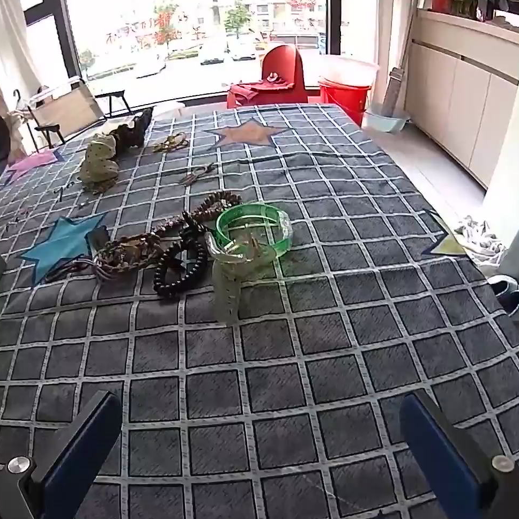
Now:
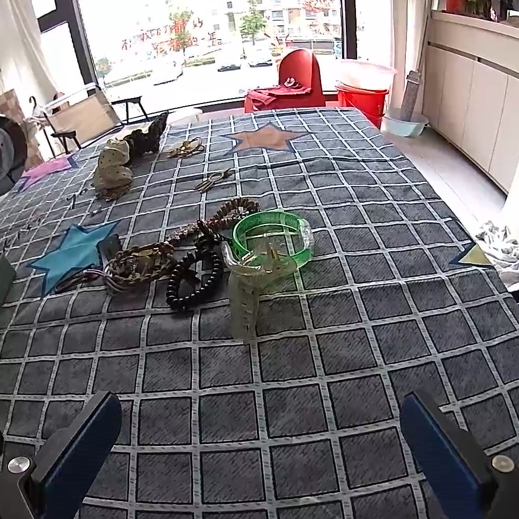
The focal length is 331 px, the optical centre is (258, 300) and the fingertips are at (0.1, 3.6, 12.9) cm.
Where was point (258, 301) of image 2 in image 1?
[240, 288]
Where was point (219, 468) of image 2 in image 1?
[206, 441]
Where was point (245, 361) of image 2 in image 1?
[229, 342]
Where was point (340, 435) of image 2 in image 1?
[318, 409]
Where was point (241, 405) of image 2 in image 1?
[225, 383]
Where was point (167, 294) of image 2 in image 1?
[154, 282]
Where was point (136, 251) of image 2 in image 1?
[124, 241]
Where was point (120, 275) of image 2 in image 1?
[109, 264]
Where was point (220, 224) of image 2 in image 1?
[203, 216]
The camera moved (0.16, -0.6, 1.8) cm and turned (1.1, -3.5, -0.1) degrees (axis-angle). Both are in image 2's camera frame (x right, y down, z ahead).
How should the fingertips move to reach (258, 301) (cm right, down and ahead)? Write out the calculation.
In image 1: (240, 288)
Lens distortion: small
Corrected for the turn = (240, 288) rotated by (-1.1, 3.5, 0.1) degrees = (260, 294)
Disparity in y = 294 - 301 = -7 px, too small to triangulate
Depth by eye ≈ 25.6 cm
Right of the camera = (x - centre x) * depth / focal length = (258 - 258) * 25.6 / 331 = 0.0 cm
Down from the camera = (y - centre y) * depth / focal length = (301 - 300) * 25.6 / 331 = 0.1 cm
Offset = (right, down, depth) - fingertips = (0.0, 0.1, 25.6) - (0.1, 3.6, 12.9) = (-0.1, -3.5, 12.7) cm
Between the fingers? no
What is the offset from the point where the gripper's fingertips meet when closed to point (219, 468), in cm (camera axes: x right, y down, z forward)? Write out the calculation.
In image 1: (206, 441)
Lens distortion: too large to triangulate
Depth by eye ≈ 18.0 cm
Right of the camera ≈ -2.4 cm
Down from the camera ≈ 10.1 cm
Offset = (right, down, depth) - fingertips = (-2.4, 10.1, 18.0) - (0.1, 3.6, 12.9) = (-2.5, 6.5, 5.1) cm
Between the fingers? no
